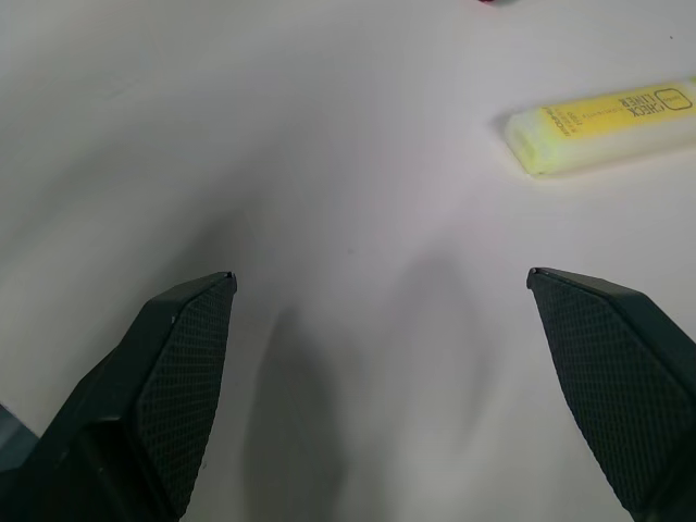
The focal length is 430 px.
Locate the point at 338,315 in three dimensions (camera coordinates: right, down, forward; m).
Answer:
(-0.001, 0.016, 0.126)

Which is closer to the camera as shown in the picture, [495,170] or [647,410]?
[647,410]

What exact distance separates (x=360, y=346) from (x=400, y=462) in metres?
0.03

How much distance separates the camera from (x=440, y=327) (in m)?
0.12

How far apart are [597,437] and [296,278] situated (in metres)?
0.09

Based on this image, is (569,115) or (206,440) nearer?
(206,440)

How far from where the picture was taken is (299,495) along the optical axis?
100 millimetres

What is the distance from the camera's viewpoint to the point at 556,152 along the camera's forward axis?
15.5cm

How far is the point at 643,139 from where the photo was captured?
0.541 ft

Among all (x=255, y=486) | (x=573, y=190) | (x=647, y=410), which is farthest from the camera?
(x=573, y=190)

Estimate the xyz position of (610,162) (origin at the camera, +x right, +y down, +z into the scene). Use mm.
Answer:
(105, -38, 167)

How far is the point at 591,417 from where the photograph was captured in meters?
0.08

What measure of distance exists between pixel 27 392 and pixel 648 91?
0.771 feet

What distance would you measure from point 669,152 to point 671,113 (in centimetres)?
1.6

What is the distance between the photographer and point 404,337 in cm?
12.3

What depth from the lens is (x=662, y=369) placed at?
0.06m

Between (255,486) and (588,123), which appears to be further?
(588,123)

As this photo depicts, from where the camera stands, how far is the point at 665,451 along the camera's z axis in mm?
60

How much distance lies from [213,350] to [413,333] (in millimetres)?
61

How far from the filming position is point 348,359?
11.9 centimetres

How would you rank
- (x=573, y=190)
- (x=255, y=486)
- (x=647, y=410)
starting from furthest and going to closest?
(x=573, y=190) → (x=255, y=486) → (x=647, y=410)

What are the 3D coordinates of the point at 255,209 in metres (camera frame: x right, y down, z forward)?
(-0.029, -0.017, 0.144)
